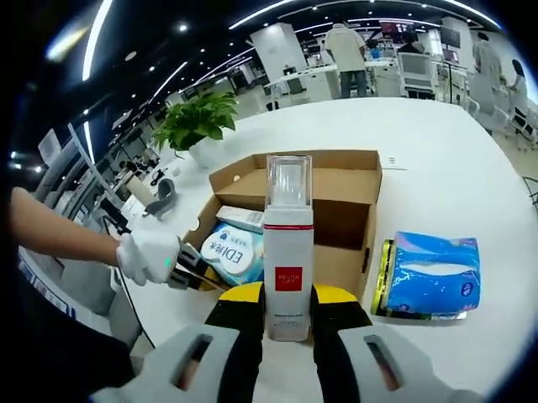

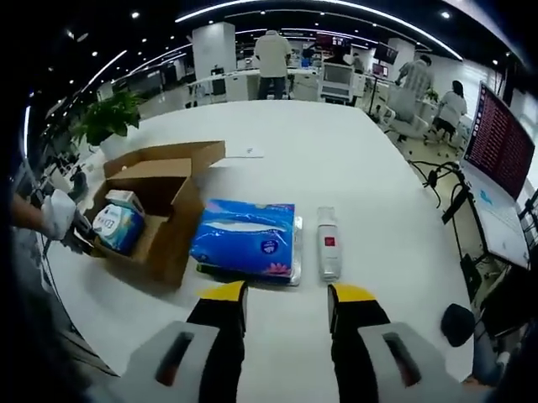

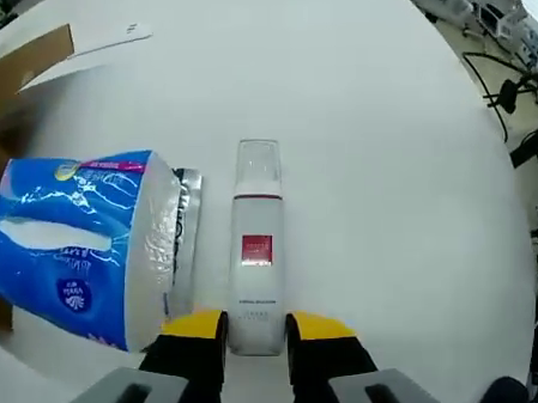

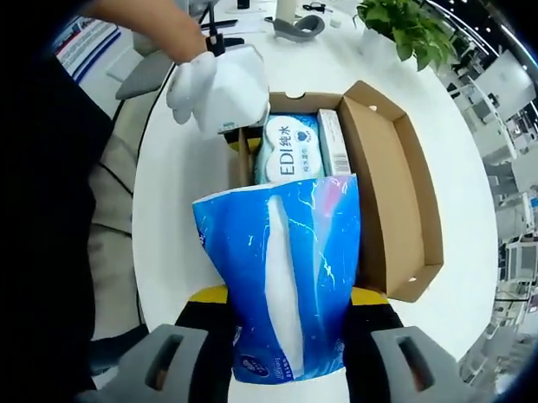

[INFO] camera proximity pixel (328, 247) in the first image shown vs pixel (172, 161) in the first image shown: pixel (328, 247) in the first image shown
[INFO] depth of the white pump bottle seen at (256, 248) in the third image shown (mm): 125
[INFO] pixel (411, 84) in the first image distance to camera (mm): 1435
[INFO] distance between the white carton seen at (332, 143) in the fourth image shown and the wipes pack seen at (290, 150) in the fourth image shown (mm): 62
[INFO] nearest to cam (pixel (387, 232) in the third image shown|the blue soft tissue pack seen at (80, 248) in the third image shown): blue soft tissue pack seen at (80, 248) in the third image shown
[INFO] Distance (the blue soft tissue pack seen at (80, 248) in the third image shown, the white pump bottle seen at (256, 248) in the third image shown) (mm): 85
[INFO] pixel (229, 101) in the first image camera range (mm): 606
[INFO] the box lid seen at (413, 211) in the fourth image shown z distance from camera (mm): 238
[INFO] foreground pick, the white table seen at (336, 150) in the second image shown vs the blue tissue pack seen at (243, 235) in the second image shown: blue tissue pack
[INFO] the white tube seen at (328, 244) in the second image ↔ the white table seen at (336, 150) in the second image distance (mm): 325
